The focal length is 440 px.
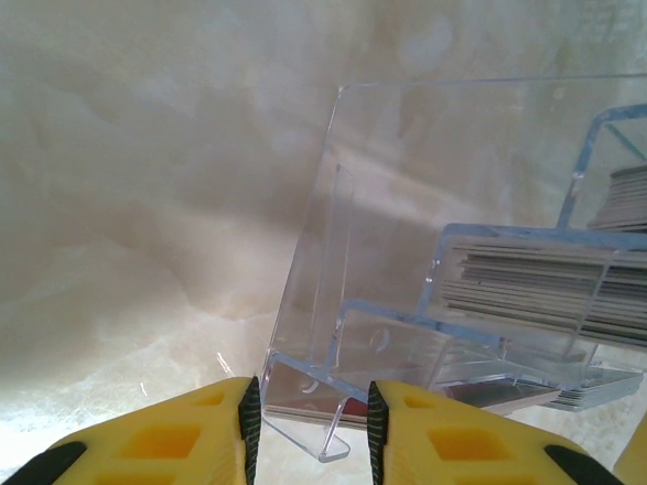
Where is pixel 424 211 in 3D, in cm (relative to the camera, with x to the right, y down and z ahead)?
(3.7, -1.2, 16.1)

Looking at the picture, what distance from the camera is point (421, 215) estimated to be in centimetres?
16.0

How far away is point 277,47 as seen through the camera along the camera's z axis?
0.352 feet

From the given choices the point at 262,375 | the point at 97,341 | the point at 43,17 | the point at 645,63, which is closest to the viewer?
the point at 43,17

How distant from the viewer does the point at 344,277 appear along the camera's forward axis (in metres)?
0.143

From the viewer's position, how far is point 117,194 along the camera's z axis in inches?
3.64

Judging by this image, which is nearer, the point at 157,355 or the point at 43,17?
the point at 43,17

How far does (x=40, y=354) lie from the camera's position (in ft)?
0.297

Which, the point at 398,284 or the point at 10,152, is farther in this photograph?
the point at 398,284

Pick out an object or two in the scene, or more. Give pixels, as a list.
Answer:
- credit cards [527, 288]
- clear acrylic stand [406, 194]

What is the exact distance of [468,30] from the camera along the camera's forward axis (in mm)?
150

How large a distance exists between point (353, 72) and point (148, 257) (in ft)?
0.249

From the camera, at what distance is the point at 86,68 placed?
3.26 inches

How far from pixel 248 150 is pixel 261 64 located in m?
0.021

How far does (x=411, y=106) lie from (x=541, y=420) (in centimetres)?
26.2

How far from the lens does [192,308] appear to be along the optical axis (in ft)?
0.363

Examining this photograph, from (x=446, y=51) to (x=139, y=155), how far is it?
0.353ft

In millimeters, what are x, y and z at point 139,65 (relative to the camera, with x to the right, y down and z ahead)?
(-38, -37, 89)
